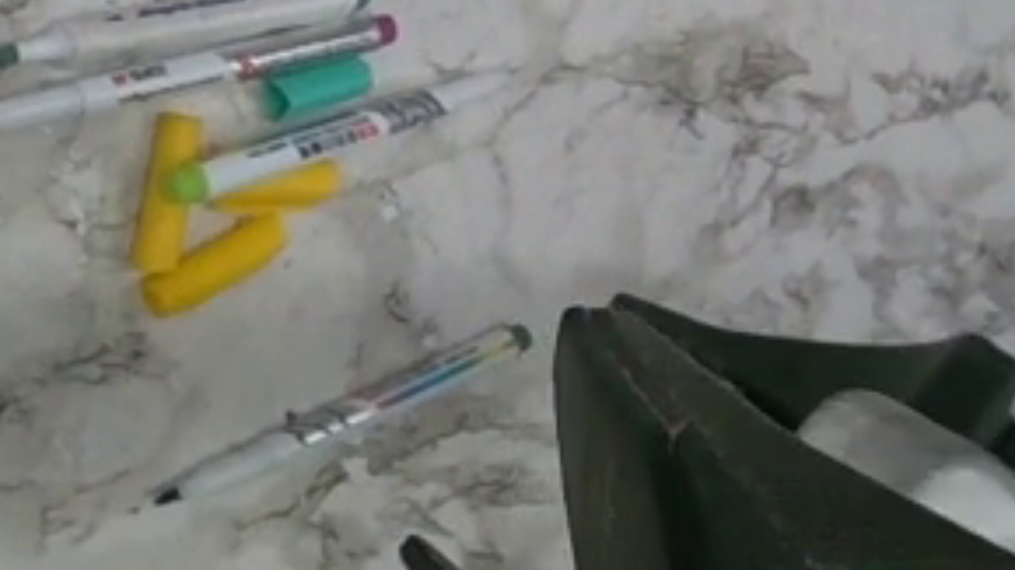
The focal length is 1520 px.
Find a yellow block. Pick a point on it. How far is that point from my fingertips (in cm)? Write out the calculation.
Where the fingertips would meet: at (265, 337), depth: about 14.9 cm
Yellow block: at (218, 267), depth: about 40.4 cm
Ahead = object depth - fingertip depth = 40.4 - 14.9 = 25.5 cm
Right of the fingertips: about -2.5 cm
Down from the fingertips: about 1.3 cm
Straight-line distance = sqrt(ahead^2 + right^2 + down^2) = sqrt(25.5^2 + (-2.5)^2 + 1.3^2) = 25.7 cm
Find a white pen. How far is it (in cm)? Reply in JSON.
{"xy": [288, 5], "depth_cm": 40.5}
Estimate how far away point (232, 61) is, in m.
0.40
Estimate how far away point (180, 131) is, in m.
0.39
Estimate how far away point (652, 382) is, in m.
0.12
